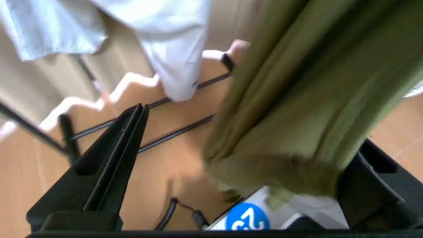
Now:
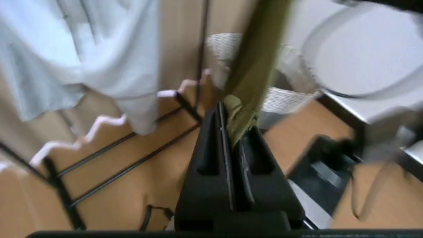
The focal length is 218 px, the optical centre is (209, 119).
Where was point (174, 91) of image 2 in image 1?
[221, 53]
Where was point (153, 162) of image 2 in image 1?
[186, 138]
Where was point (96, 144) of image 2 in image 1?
[122, 106]
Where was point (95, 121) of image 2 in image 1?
[123, 79]
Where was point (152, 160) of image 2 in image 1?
[185, 135]
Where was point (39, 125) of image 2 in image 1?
[53, 73]
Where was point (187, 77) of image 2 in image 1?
[241, 35]
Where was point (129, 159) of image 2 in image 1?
[158, 130]
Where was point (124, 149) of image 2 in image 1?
[154, 117]
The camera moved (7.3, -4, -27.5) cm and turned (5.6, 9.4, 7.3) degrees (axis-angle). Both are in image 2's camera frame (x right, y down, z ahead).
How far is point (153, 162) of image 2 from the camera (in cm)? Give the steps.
Match in image 1: (186, 138)
Lens distortion: small
Without the rotation = (186, 138) rotated by (-5.6, -9.4, -7.3) degrees = (152, 166)
Disparity in y = 166 − 162 = 4 px, too small to triangulate
Depth ≈ 110.7 cm
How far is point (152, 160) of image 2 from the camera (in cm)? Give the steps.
Match in image 1: (185, 135)
Lens distortion: small
Without the rotation = (185, 135) rotated by (-5.6, -9.4, -7.3) degrees = (151, 163)
Disparity in y = 163 − 160 = 3 px, too small to triangulate
Depth ≈ 111.2 cm
